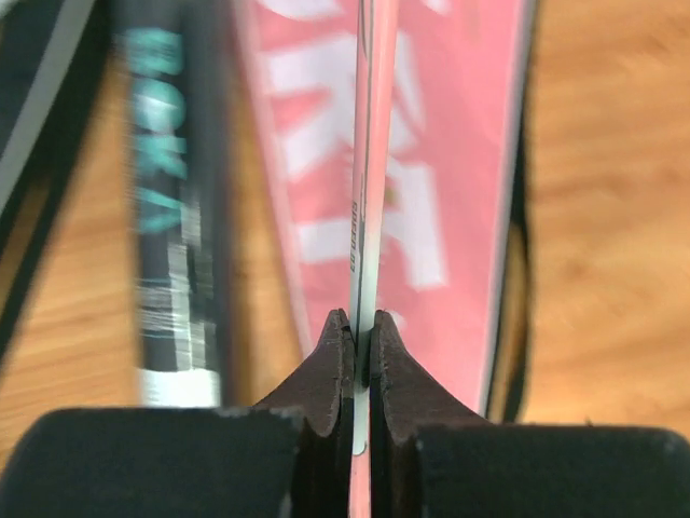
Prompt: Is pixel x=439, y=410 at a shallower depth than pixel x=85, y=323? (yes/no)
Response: Yes.

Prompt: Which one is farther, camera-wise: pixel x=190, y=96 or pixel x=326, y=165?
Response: Pixel x=326, y=165.

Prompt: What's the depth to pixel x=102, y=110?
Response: 328 mm.

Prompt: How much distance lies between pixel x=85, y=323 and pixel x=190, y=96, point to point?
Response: 181 mm.

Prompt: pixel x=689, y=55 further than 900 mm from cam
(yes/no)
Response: No.

